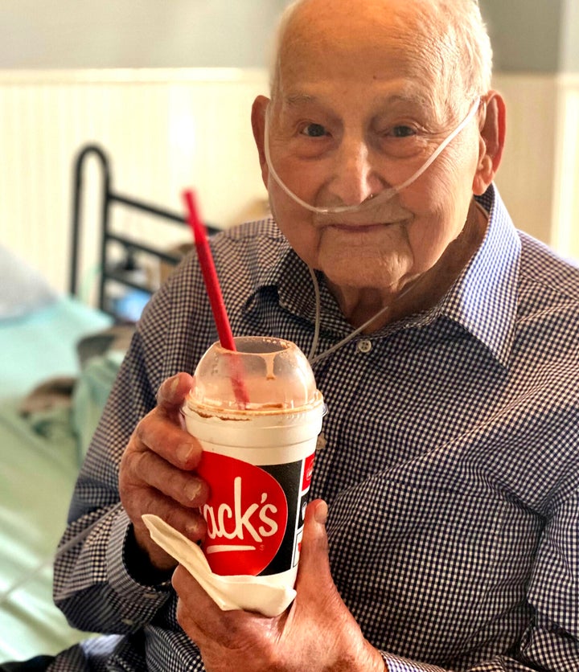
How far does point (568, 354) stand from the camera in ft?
3.15

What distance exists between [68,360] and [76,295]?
808 mm

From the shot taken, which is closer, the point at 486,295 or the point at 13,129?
the point at 486,295

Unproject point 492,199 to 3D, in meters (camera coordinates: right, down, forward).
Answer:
(0.24, -0.16, 1.07)

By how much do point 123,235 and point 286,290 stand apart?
2.65 metres

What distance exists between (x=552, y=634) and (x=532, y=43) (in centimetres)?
286

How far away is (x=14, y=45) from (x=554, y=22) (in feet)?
6.36

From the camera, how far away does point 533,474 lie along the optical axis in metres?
0.93

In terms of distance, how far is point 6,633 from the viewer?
1525 millimetres

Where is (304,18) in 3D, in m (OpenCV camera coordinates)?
(0.01, -0.32, 0.92)

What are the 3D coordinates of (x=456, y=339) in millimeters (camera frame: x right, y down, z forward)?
(181, 4, 996)

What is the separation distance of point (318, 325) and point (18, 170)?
8.66 feet

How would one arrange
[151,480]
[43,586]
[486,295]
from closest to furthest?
1. [151,480]
2. [486,295]
3. [43,586]

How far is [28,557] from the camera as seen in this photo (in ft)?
5.85

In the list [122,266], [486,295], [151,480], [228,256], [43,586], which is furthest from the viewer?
[122,266]

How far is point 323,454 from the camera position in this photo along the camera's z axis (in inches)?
40.4

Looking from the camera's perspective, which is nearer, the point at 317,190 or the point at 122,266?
the point at 317,190

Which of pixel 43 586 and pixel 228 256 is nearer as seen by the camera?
pixel 228 256

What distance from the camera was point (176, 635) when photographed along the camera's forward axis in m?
1.05

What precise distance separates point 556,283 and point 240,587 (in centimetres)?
50

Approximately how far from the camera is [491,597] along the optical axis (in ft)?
3.18

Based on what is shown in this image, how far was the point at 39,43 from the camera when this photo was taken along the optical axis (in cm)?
337

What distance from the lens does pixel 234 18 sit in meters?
3.75
